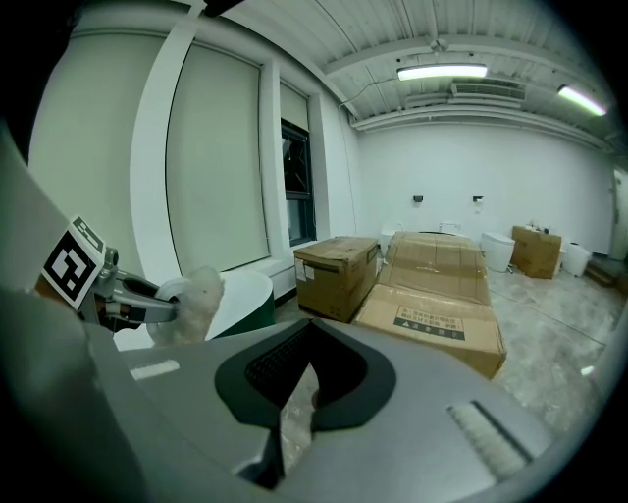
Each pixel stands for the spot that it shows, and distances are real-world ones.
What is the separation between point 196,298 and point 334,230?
5.993ft

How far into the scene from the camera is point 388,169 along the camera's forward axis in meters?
2.322

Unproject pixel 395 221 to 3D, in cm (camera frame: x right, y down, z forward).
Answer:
(146.8, -47.2, 237.8)

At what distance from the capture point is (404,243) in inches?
28.99

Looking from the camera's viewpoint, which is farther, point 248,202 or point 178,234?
point 248,202

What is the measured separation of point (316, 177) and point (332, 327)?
193.2cm

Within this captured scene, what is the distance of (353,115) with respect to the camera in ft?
6.788

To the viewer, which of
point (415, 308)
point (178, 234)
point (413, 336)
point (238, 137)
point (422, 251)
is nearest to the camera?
point (413, 336)

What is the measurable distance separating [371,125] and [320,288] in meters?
2.866

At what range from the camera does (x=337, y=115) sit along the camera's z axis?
179.9cm

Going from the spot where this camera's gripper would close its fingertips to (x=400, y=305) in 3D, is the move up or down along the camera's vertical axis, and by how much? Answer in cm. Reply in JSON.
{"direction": "down", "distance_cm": 17.2}

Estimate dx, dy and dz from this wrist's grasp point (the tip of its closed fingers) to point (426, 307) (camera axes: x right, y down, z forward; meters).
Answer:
(0.449, 0.178, 0.362)

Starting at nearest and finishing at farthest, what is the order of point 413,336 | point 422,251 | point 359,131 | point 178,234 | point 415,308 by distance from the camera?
1. point 413,336
2. point 415,308
3. point 422,251
4. point 178,234
5. point 359,131

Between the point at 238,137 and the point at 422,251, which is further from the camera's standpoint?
the point at 238,137

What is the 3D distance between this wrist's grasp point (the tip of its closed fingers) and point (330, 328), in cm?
2.5

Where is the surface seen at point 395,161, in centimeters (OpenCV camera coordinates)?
(148.8, -154.4, 221.0)

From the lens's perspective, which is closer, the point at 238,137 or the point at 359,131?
the point at 238,137

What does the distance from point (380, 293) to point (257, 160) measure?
1363 millimetres

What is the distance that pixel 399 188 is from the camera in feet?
7.535

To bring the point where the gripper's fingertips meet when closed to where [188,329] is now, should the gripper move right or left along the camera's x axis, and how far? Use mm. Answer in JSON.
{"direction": "left", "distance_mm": 156}

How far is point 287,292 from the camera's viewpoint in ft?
4.499

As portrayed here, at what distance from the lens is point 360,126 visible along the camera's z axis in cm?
216.6

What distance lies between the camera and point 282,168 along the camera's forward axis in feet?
3.804

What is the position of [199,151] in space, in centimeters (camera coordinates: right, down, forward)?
(-78.7, -67.6, 77.7)

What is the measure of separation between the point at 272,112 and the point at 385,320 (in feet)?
5.325

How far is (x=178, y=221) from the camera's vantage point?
0.752 m

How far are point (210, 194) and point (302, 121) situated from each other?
4.958 feet
